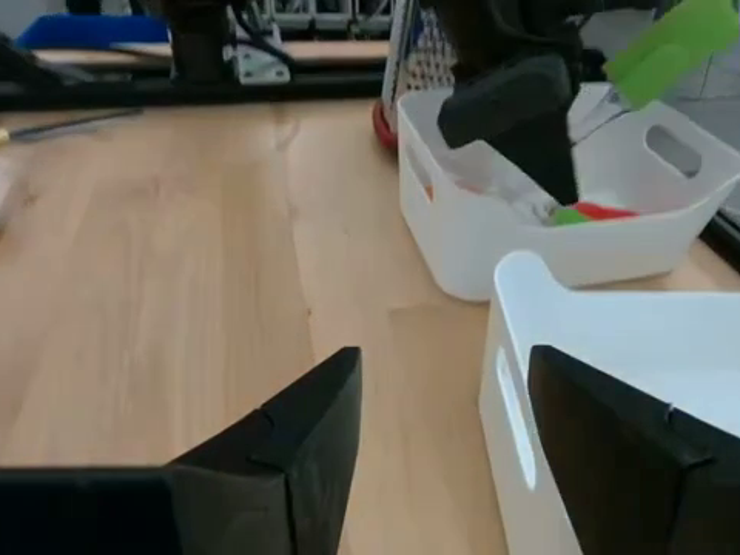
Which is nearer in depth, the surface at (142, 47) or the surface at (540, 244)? The surface at (540, 244), by the look of it.
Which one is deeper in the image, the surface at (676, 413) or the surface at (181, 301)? The surface at (181, 301) is further.
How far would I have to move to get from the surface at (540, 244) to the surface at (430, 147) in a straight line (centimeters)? About 11.0 cm apart.
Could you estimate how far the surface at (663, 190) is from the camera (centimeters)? The surface at (663, 190) sits about 34.4 cm away.
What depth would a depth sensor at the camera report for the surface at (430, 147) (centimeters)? Approximately 34.2 cm.
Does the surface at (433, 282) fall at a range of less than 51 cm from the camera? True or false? True.
